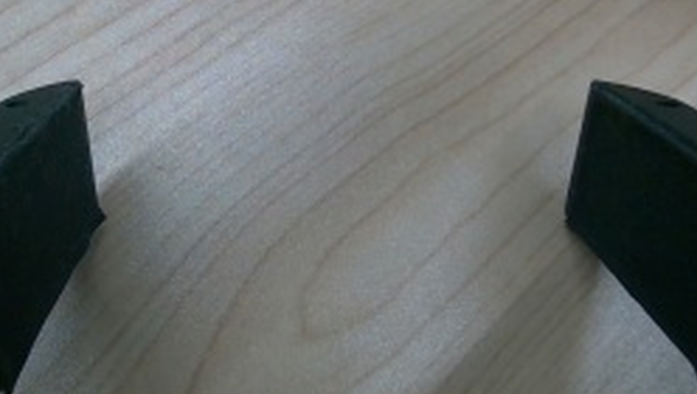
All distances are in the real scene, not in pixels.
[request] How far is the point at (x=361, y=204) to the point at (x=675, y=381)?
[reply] 5.7 centimetres
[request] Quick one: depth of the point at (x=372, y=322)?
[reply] 10.1 centimetres
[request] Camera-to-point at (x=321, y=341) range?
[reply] 9.9 centimetres
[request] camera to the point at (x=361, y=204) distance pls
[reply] 10.7 centimetres
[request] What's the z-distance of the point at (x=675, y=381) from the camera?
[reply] 10.4 centimetres
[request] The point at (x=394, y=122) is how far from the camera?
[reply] 11.2 centimetres
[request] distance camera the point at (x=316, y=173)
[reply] 10.8 centimetres
